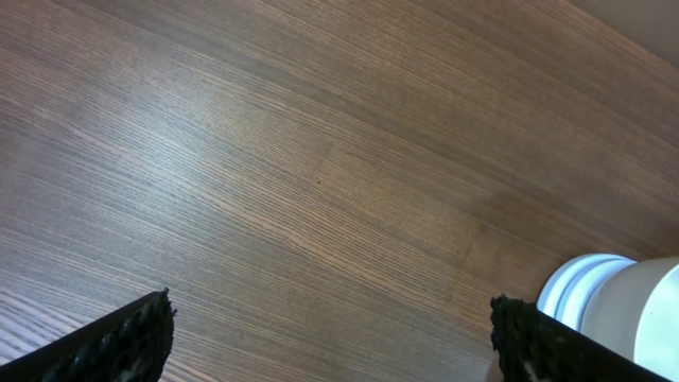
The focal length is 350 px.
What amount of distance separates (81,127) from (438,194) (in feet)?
1.03

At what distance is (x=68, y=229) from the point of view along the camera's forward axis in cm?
26.9

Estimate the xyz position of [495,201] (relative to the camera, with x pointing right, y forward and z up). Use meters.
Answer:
(0.153, 0.339, -0.009)

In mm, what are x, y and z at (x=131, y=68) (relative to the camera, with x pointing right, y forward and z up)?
(-179, 292, 106)

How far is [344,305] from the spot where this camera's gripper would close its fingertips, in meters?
0.21

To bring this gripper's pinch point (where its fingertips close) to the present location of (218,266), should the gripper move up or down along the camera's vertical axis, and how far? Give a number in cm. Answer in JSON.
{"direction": "down", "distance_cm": 2.8}

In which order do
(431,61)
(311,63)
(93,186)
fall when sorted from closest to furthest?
(93,186) → (311,63) → (431,61)

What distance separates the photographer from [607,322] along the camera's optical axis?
0.26m

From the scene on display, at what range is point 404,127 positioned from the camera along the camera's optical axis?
0.33 m

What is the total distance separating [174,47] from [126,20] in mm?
45

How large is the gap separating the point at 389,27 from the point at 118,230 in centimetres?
30.7

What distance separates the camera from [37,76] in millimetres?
278

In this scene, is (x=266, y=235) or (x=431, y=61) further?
(x=431, y=61)

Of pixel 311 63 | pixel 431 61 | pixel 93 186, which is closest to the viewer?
pixel 93 186

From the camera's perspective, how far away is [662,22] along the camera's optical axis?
0.37 metres

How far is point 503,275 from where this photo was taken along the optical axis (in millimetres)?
331

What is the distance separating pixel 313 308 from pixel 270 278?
0.04m

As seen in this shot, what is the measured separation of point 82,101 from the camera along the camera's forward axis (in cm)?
28.2

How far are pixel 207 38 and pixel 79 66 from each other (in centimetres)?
10.7

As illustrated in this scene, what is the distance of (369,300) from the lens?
0.30m

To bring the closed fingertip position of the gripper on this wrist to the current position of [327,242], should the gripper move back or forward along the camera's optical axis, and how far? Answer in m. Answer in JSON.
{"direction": "forward", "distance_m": 0.209}

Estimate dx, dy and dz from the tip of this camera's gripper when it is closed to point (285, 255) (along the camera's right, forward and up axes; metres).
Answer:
(-0.046, 0.201, -0.021)

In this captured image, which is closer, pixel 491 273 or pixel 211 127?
pixel 211 127

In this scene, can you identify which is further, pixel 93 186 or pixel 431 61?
pixel 431 61

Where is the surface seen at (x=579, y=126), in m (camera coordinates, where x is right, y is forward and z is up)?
(0.258, 0.368, 0.070)

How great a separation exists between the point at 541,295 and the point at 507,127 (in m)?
0.17

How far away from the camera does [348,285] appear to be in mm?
303
